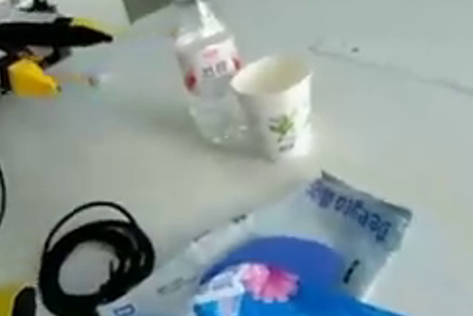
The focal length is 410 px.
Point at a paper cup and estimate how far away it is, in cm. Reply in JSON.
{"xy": [264, 111], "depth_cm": 35.2}
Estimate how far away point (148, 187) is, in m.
0.390
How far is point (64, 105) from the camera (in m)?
0.576
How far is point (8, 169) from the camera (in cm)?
46.0
